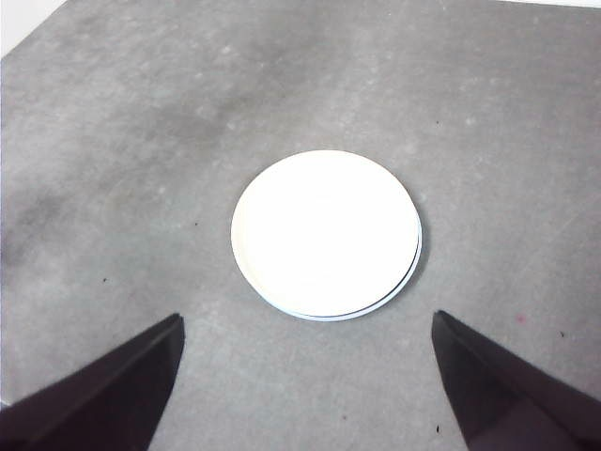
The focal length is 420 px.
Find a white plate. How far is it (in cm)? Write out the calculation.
Pixel: (324, 233)
Edges: (230, 235), (422, 235)
Span in pixels = 422 - 230 = 192 px
True span ≈ 21.5 cm
Distance from the camera = focal length * true span / span in pixels = 420 * 21.5 / 192 = 47.0 cm
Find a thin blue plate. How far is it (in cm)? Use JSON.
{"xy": [412, 269], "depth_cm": 44.5}
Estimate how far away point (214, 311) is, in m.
0.46
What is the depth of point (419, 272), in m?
0.45
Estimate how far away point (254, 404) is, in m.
0.40
